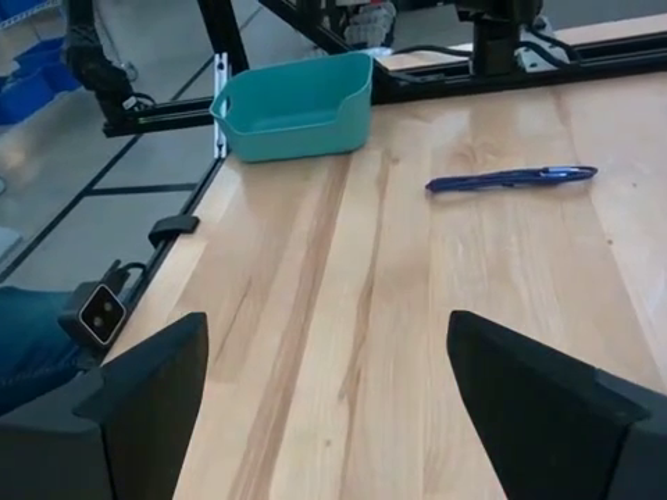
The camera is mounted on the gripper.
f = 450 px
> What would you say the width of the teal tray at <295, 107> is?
7.4 in
